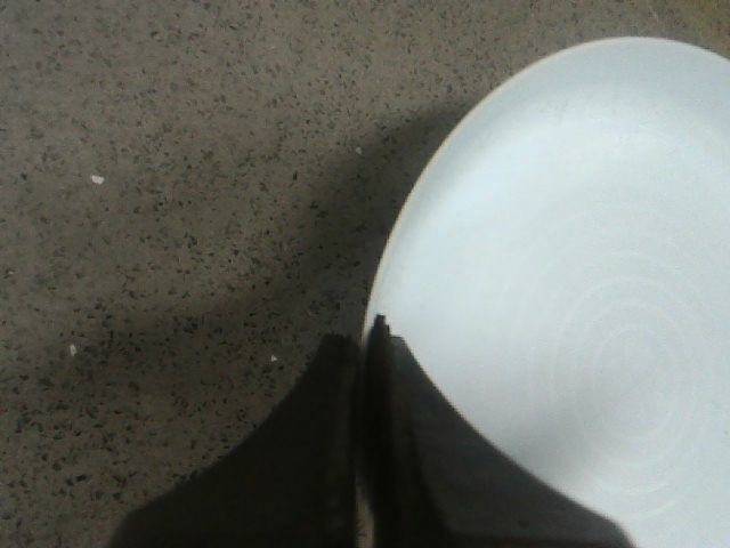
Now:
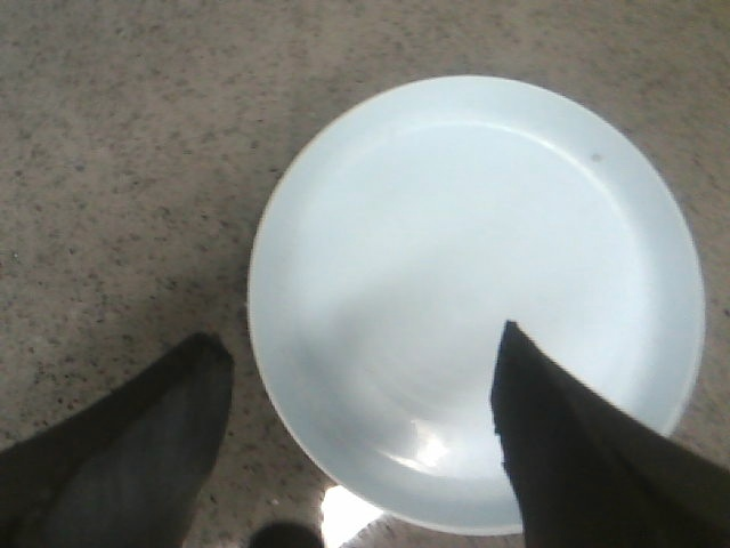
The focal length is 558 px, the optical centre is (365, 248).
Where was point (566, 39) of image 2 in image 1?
hidden
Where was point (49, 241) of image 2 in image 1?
[60, 259]
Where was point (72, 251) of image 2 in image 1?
[85, 274]
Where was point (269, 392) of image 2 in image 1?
hidden
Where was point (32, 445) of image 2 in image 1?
on the gripper
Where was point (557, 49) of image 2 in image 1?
hidden
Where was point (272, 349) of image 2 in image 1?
hidden
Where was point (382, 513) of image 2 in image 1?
out of view
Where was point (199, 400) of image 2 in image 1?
on the gripper
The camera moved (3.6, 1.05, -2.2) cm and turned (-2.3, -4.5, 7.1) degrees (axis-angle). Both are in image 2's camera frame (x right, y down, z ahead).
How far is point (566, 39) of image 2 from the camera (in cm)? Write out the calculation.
Same point in image 1: hidden, so can't triangulate
Depth by eye ≈ 27.5 cm
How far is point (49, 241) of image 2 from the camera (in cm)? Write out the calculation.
Same point in image 1: (60, 259)
Lens distortion: small
Without the rotation = (60, 259) rotated by (2.3, 4.5, -7.1) degrees = (117, 270)
Shift in x = 117 - 49 = 68 px
Pixels from centre = 117 - 365 = -248 px
Depth = (focal length * move right - pixels from centre * move ahead) / shift = (558 * 3.6 - (-248) * (-2.2)) / 68 = (2008.8 - 545.6) / 68 = 1463.2 / 68 = 21.5 cm
